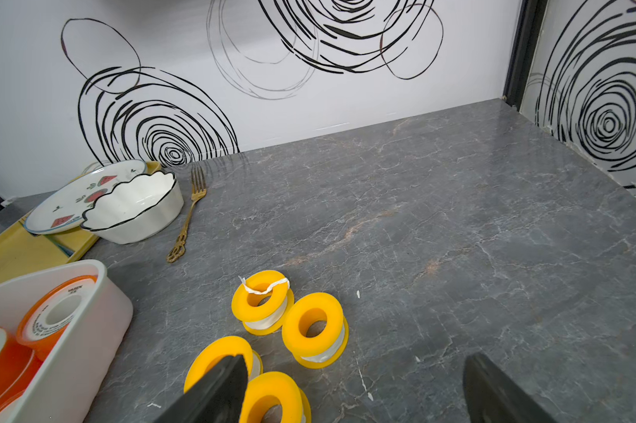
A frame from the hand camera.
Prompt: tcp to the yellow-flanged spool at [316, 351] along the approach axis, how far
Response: 0.087 m

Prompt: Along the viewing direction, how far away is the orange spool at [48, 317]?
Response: 0.259 m

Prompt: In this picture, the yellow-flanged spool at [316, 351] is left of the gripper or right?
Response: Left

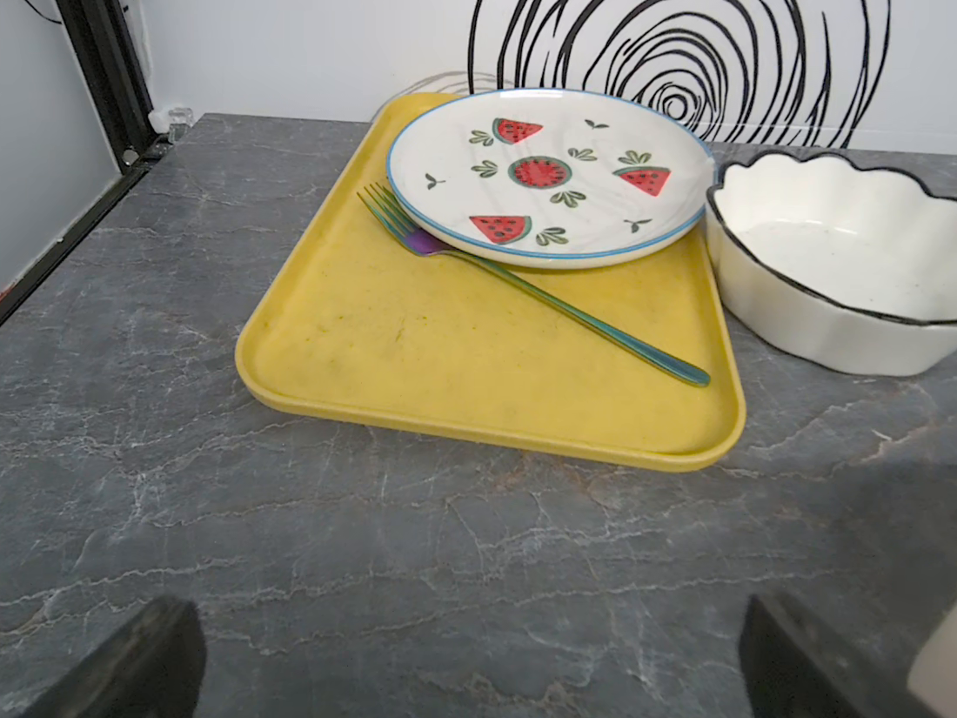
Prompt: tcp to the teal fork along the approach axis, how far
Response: 0.288 m

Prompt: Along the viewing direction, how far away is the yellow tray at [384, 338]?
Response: 0.283 m

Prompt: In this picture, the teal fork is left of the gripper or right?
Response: Left

